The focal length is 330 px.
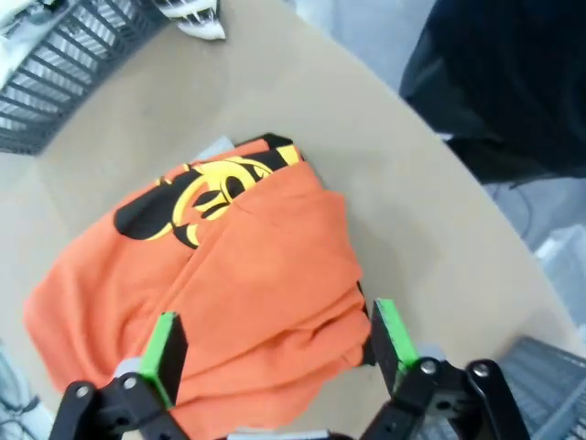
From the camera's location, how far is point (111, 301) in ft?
0.652

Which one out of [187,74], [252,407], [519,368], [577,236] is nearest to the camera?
[252,407]

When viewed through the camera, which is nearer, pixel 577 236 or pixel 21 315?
pixel 21 315

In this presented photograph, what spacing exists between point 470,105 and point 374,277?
11.43 inches

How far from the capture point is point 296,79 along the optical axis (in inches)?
11.98

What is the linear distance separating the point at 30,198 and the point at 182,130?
0.233 m

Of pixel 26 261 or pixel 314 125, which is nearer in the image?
pixel 314 125

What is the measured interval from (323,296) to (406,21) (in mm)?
1390

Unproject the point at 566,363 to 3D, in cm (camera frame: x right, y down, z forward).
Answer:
(23.2, 11.3, 19.6)

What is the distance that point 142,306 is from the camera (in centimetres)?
20.2

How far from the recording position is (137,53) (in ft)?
1.047

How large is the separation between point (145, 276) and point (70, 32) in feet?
0.799

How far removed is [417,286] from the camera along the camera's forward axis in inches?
11.61

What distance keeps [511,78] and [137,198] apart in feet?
1.253

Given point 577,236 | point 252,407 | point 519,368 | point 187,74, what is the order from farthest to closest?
point 577,236 > point 187,74 > point 519,368 > point 252,407

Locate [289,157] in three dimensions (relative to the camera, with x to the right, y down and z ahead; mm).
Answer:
(-3, -53, 239)

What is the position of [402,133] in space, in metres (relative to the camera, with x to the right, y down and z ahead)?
(0.104, -0.092, 0.297)

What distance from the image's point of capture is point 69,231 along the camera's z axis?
1.063ft

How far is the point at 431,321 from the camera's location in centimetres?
29.4

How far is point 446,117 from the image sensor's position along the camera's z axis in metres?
0.471

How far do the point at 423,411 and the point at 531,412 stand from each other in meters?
0.217

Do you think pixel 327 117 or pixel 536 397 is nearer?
pixel 536 397

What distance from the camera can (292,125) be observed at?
0.304 m
